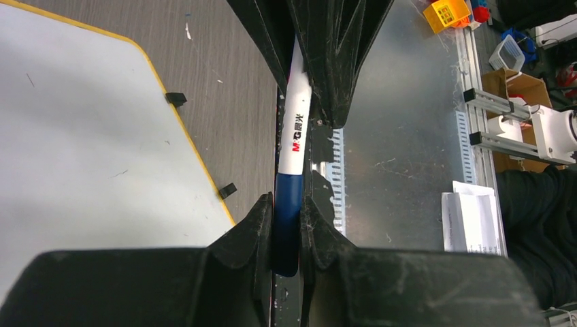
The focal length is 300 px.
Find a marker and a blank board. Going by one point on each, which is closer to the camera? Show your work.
Marker: at (299, 90), depth ≈ 11.5 cm
Blank board: at (107, 187), depth ≈ 23.6 cm
Compare the depths: 11.5 < 23.6
Closer: marker
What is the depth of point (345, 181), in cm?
52.0
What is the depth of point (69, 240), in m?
0.191
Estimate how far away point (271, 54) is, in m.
0.115
